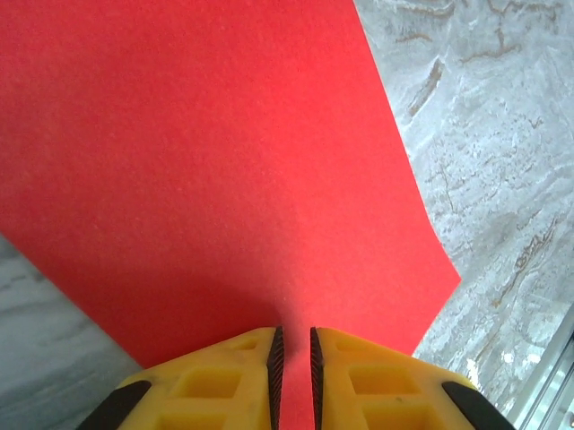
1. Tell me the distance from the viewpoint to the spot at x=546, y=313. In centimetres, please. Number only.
21.6
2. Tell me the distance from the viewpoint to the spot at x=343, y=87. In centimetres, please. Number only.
9.6
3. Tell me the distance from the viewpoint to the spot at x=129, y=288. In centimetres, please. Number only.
7.1
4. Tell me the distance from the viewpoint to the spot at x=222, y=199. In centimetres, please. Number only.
8.0
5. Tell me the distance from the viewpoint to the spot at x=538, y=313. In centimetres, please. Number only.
20.8
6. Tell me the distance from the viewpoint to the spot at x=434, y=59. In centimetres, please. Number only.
11.7
